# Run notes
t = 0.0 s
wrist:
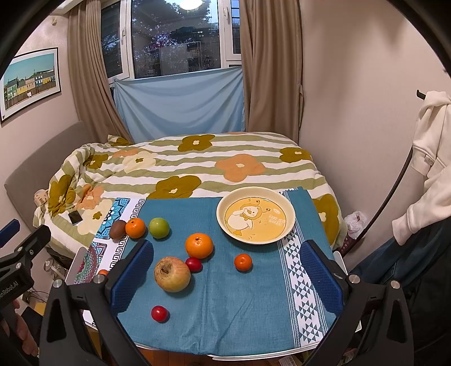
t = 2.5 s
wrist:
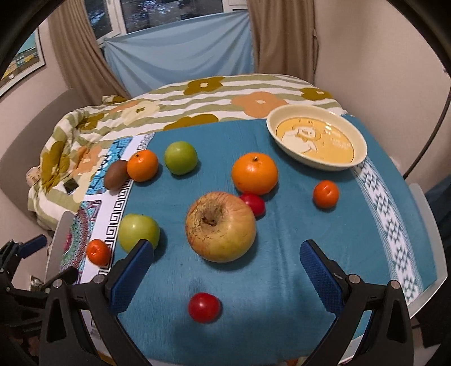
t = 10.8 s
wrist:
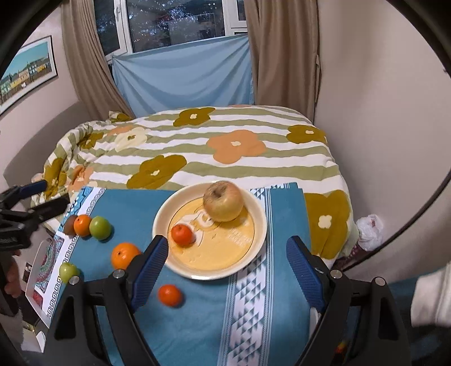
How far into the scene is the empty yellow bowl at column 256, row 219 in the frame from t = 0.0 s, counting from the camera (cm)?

44.4cm

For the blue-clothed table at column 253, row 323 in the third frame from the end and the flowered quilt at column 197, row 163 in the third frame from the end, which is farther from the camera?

The flowered quilt

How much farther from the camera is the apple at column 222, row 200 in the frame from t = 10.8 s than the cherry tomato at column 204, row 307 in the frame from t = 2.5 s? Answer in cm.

14.4cm

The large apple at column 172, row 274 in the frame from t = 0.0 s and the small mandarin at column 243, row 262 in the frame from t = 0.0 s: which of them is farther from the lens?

The small mandarin

